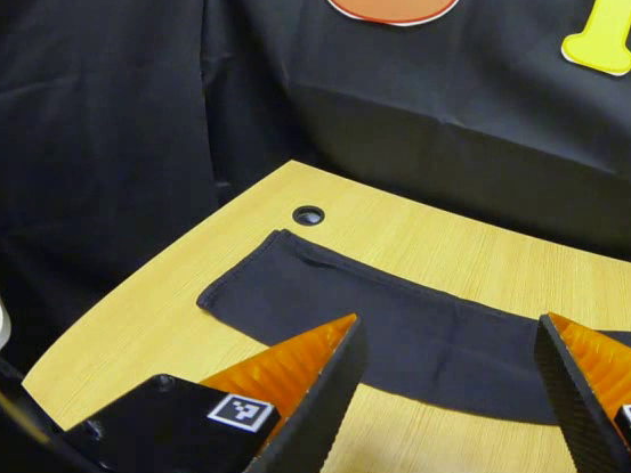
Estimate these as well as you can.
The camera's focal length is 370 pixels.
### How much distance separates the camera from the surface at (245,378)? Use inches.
Around 4.6 inches

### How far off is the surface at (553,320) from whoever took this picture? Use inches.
Around 4.7 inches

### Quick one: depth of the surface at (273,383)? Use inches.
Around 4.4 inches

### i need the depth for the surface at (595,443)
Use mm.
Around 62 millimeters

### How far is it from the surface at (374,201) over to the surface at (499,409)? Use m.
Around 0.465 meters

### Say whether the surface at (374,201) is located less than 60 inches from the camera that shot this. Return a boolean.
True

